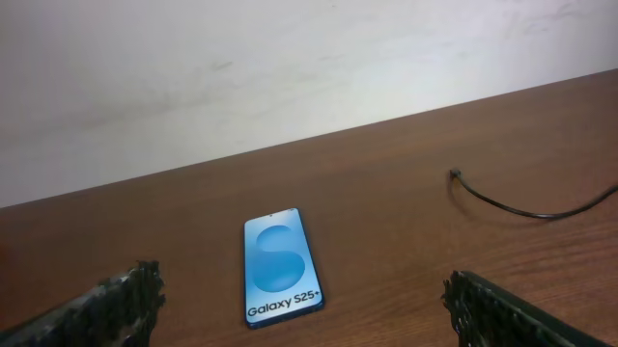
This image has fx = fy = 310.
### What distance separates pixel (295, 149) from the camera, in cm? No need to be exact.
59 centimetres.

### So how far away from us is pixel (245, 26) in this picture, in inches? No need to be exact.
21 inches.

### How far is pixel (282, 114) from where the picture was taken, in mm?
600 millimetres.

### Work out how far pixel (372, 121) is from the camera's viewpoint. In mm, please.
634 millimetres.

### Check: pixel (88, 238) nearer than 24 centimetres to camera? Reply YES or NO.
NO.

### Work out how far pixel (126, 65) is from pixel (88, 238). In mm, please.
287 millimetres.

